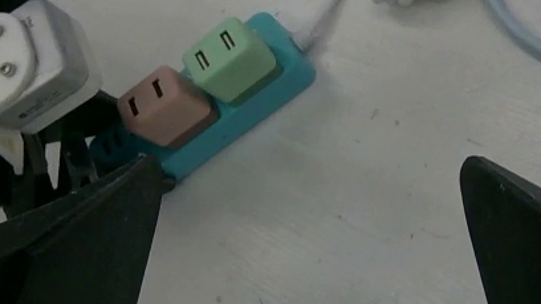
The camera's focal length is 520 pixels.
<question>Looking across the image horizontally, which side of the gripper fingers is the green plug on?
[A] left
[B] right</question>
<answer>[A]</answer>
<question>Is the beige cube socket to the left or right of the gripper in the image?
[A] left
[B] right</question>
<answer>[A]</answer>
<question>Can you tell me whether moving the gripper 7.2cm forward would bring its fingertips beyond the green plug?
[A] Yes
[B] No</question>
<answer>[B]</answer>
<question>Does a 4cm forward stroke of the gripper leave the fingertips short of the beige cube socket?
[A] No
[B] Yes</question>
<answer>[B]</answer>
